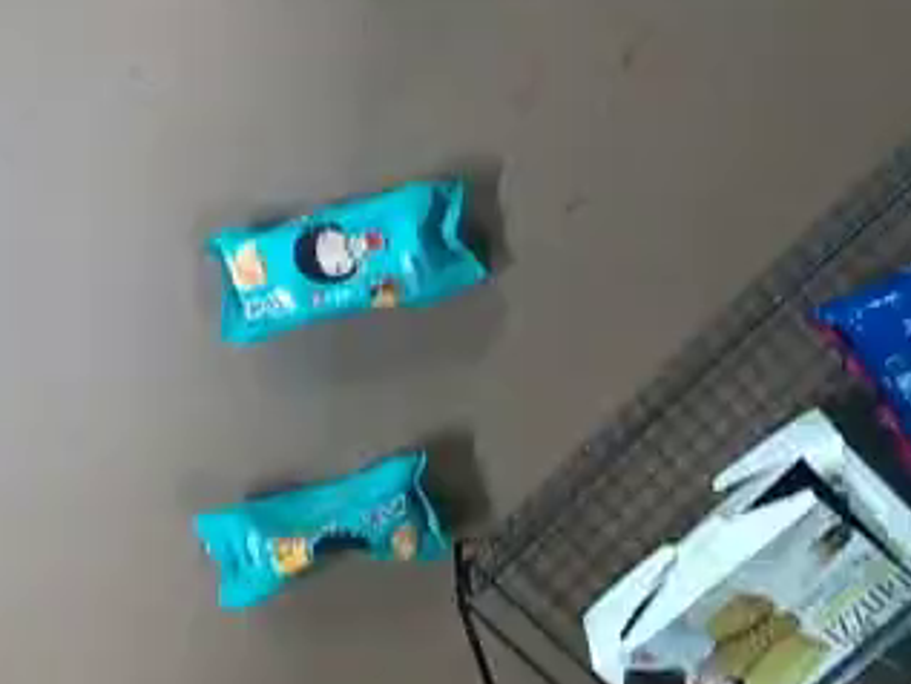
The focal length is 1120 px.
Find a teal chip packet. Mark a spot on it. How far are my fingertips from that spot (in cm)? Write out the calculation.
Where the fingertips would meet: at (302, 679), depth ≈ 15.6 cm
Teal chip packet: at (265, 541), depth ≈ 53.1 cm
Ahead = object depth - fingertip depth = 53.1 - 15.6 = 37.5 cm
Right of the fingertips ≈ -3.8 cm
Down from the fingertips ≈ 6.6 cm
Distance = √(ahead² + right² + down²) = √(37.5² + (-3.8)² + 6.6²) = 38.3 cm
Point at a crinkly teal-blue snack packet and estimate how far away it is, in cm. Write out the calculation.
Pixel: (389, 248)
Edge pixels: (223, 286), (459, 235)
Apparent span = √((459 - 223)² + (286 - 235)²) = 241 px
Real span ≈ 11.3 cm
Depth = focal length × real span / apparent span = 1120 × 11.3 / 241 = 52.5 cm
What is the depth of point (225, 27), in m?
0.533
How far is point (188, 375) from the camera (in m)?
0.568
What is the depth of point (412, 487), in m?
0.535
